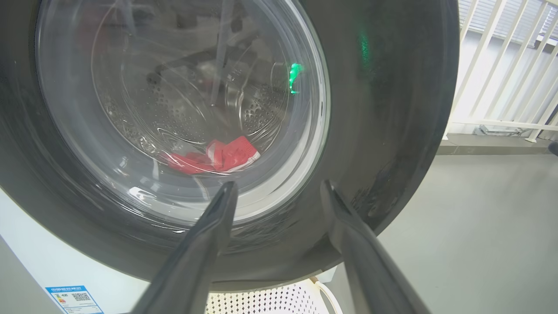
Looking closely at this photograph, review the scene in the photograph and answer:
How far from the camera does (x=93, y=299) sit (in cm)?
39.7

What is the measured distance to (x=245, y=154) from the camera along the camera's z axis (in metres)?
0.382

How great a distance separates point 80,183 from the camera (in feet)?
0.874

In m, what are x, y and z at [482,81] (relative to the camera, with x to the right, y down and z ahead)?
(1.382, -0.593, 1.374)

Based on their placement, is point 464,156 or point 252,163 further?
point 464,156

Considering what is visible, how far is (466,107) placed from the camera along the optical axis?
4.798 feet

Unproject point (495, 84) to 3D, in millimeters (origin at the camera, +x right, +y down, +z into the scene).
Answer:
(1516, -588, 1401)

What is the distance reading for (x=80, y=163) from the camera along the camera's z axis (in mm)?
269

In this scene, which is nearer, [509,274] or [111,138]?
[111,138]

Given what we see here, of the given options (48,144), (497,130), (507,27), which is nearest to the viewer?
(48,144)

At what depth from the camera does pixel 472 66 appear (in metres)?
1.287

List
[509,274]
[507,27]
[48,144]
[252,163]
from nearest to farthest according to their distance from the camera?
[48,144], [252,163], [509,274], [507,27]

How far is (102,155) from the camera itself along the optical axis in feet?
0.952

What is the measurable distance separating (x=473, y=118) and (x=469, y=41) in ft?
1.877

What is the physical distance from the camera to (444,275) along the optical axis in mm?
634

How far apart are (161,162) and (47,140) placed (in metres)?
0.141

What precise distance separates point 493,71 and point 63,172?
211.0 cm

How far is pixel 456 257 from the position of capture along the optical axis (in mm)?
698

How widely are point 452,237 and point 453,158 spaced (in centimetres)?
91.4

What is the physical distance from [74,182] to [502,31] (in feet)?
6.852

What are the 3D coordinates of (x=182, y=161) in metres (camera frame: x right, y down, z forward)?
(-0.168, -0.011, 0.364)

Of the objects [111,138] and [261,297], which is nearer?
[111,138]

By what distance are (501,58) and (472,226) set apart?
123.1 centimetres
